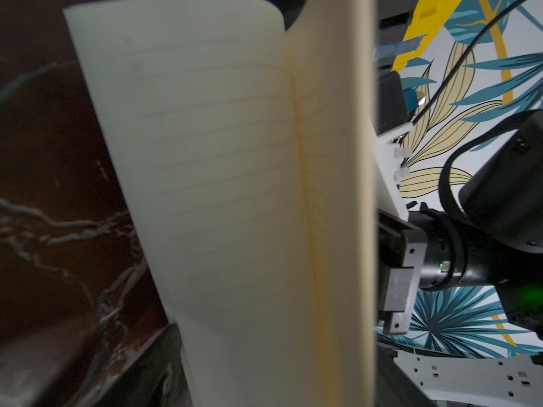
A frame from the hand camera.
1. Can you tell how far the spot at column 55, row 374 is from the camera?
about 7.2 centimetres
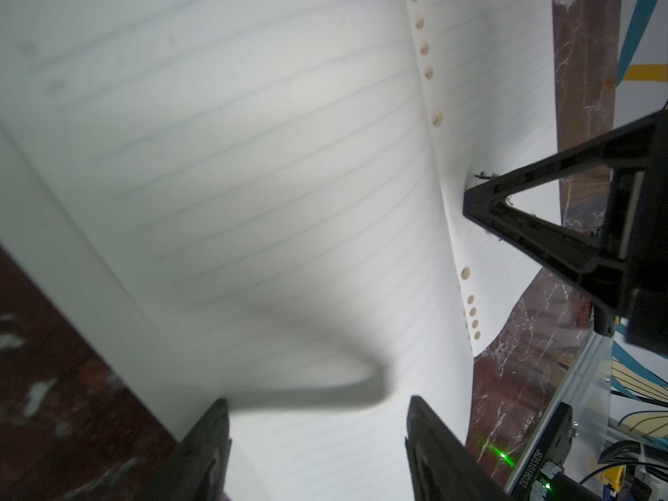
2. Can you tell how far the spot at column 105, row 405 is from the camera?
about 7.4 centimetres
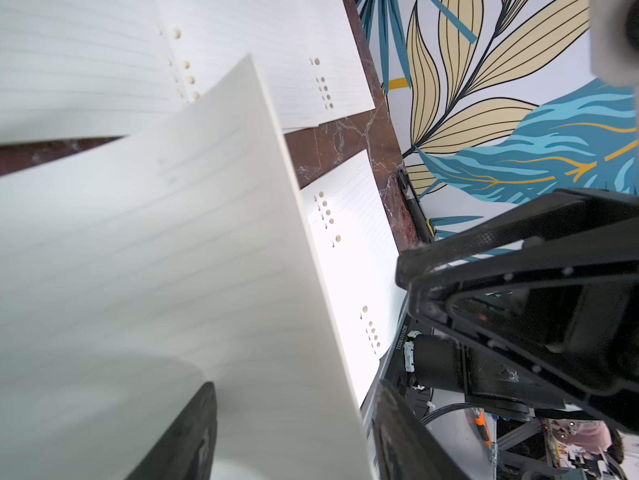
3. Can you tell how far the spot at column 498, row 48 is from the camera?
about 44.9 centimetres
